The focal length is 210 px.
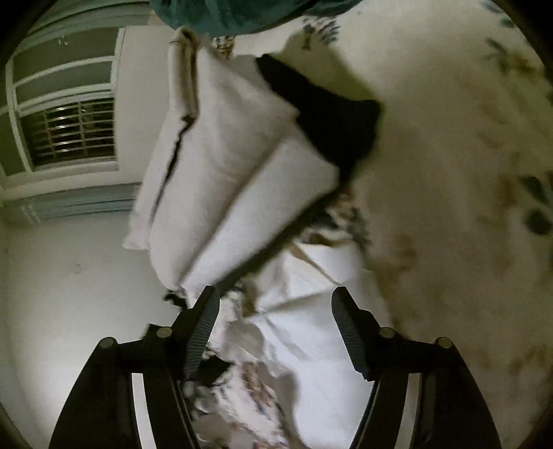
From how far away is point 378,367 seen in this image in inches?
2.08

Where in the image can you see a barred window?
[69,131]

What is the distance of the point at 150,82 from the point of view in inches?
34.02

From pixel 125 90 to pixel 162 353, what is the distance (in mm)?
1476

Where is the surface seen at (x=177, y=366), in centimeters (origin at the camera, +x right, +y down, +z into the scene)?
(-3.4, 4.7, 5.7)

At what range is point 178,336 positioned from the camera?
0.233 ft

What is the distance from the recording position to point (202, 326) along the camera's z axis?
0.09 meters

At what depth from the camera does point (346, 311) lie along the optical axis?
0.283 feet

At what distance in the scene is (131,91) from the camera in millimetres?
853

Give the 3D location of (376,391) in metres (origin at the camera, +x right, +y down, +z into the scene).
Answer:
(0.029, 0.046, 0.044)

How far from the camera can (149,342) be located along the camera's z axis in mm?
65

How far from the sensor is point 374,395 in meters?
0.04
